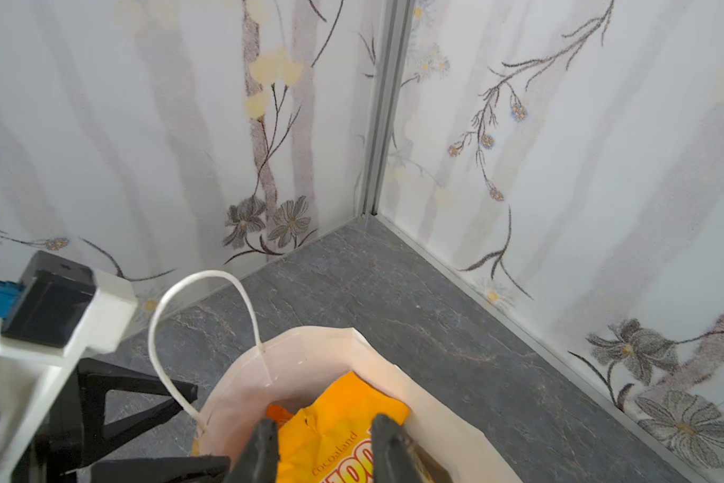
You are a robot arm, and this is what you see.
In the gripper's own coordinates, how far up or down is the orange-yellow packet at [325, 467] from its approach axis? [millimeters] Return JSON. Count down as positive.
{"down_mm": 165}
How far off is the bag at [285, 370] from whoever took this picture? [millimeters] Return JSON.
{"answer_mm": 314}
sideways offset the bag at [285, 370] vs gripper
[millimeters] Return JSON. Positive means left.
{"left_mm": 29}
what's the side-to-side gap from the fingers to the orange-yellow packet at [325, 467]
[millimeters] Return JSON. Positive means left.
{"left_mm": -4}
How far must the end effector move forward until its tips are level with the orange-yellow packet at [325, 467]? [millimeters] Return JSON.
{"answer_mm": 95}
